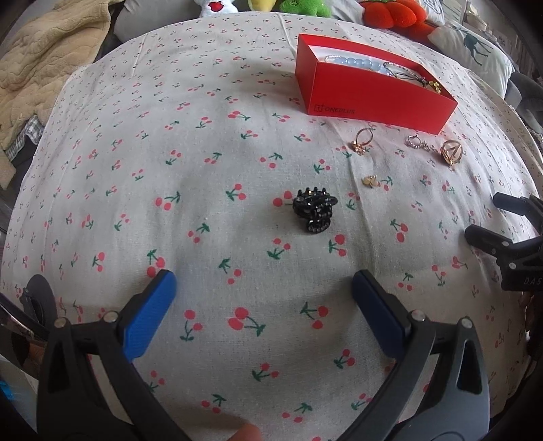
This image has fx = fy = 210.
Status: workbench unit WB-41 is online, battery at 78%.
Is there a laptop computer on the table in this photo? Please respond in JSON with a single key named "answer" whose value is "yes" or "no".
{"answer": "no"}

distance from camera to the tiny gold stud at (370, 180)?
5.4 inches.

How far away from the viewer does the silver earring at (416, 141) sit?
About 6.4 inches.

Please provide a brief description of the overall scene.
A table covered with a pale, cherry-patterned cloth holds an open red box with jewellery inside, several small pieces of jewellery and a small dark knobbly object. Black gripper fingers with blue pads extend into the view from the lower edge, and another dark mechanical gripper is visible at the right. Colourful plush toys and cushions can be seen in the background.

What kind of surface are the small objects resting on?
They are resting on a table covered with a pale cloth printed with red cherries and green leaves.

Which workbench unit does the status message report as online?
The status message reports that unit WB-41 is online.

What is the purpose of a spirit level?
A spirit level is used to check whether a surface is perfectly horizontal or vertical.

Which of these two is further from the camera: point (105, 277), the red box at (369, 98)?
The red box at (369, 98) is further away.

